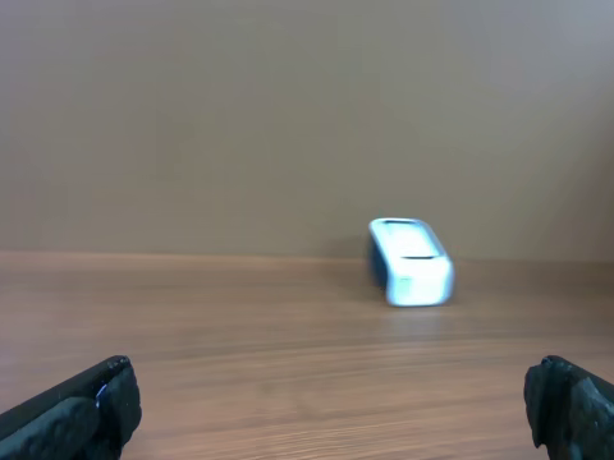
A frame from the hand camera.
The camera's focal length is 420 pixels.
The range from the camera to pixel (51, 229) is 593 mm.
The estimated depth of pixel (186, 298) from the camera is 529 mm.
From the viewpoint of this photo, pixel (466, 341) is 501 mm away.
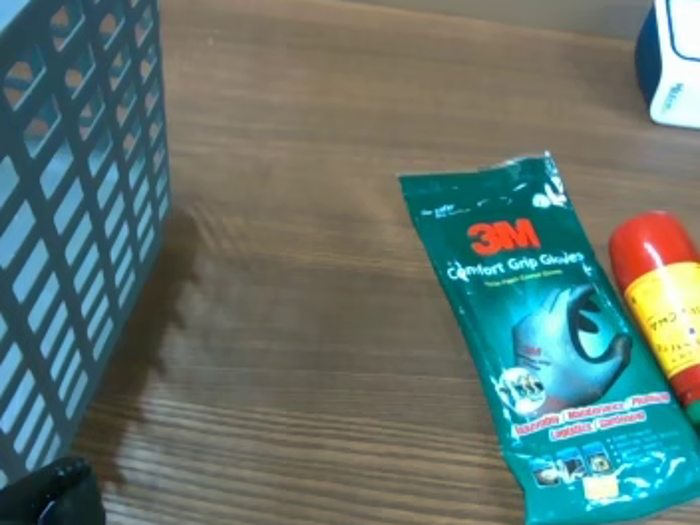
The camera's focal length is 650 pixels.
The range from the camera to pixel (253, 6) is 700 mm.
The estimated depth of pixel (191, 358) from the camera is 434 mm.
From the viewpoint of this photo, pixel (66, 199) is 300 mm away.
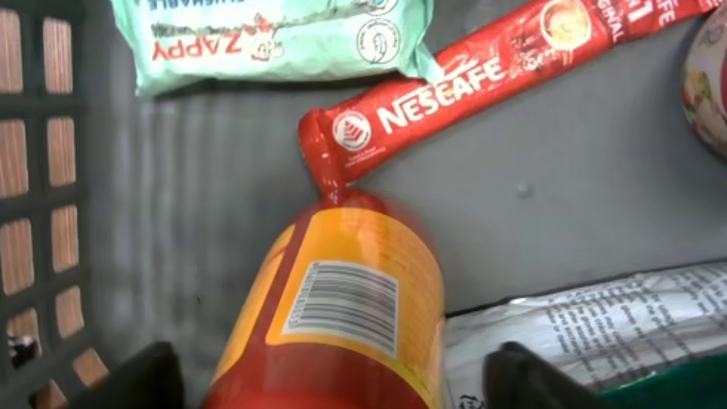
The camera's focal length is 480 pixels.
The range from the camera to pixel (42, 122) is 164 mm.
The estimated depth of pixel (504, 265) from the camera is 199 mm.
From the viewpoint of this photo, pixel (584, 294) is 188 mm away.
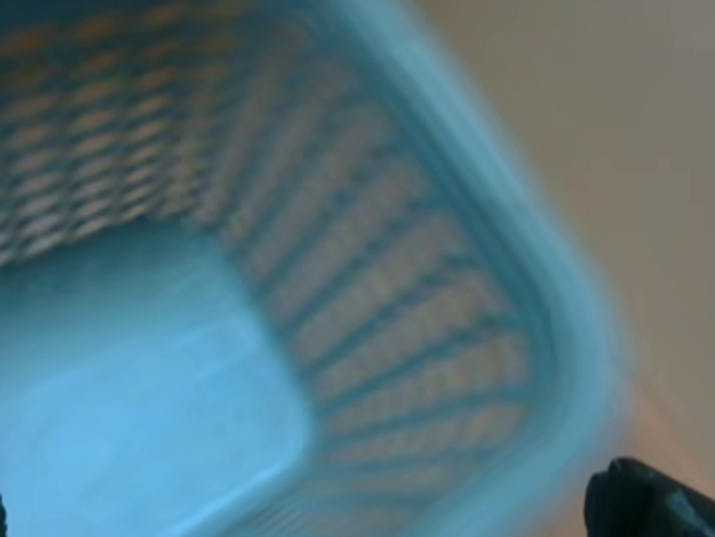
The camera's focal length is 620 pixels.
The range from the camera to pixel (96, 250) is 447 mm.
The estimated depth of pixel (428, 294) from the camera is 339 mm.
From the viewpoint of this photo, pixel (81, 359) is 412 mm away.
